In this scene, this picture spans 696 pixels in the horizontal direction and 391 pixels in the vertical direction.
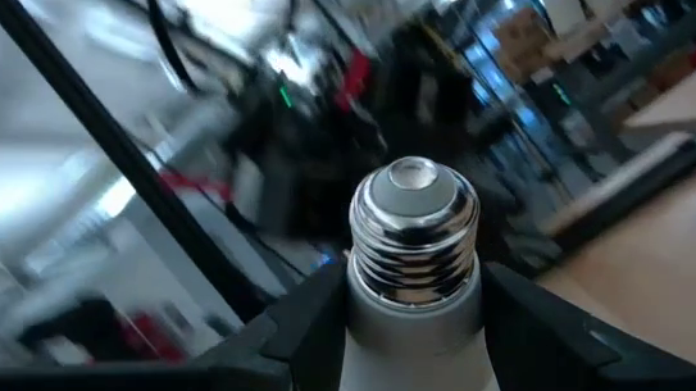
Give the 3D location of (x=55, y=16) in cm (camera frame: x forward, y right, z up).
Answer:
(251.1, -163.5, 100.5)

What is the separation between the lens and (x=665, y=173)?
1.877ft

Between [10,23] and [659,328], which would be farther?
[10,23]

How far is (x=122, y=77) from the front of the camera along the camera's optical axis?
9.996 feet

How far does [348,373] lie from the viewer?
0.104 m

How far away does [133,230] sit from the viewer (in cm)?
402.2

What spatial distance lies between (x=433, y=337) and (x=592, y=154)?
2.930 m

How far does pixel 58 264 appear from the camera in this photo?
3.911m

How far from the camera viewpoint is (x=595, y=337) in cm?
6.3

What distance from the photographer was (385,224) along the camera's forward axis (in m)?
0.084

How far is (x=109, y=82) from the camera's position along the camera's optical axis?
9.965ft

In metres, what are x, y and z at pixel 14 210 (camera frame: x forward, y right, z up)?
(3.628, -2.728, -0.131)

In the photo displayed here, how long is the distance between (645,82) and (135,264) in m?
4.284

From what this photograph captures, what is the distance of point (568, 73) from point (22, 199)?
13.884ft

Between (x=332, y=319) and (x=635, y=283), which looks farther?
(x=635, y=283)

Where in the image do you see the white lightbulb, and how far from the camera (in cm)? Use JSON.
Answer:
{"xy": [413, 299], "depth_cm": 8.8}

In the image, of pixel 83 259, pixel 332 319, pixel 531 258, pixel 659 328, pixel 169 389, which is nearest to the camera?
pixel 169 389

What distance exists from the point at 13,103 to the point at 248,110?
3687 millimetres
